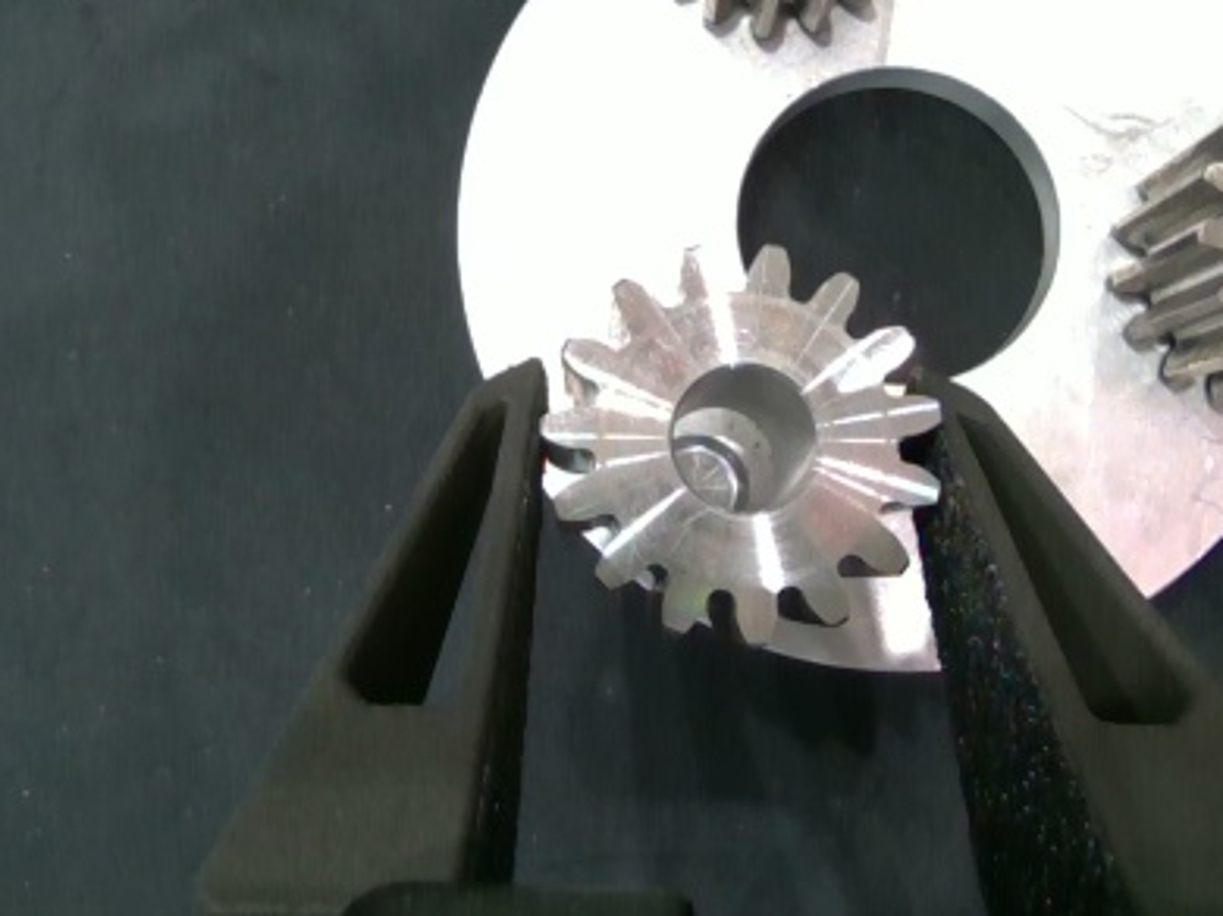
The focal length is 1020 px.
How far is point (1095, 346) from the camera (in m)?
0.156
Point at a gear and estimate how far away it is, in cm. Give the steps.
Location: (732, 431)
Edge pixels: (569, 375), (898, 507)
Size in the image = sqrt((898 - 569)^2 + (507 - 375)^2) = 354 px
True size ≈ 3.7 cm
Distance = focal length * true size / size in the image = 1020 * 3.7 / 354 = 10.7 cm
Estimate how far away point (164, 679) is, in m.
0.157
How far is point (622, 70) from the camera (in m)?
0.160
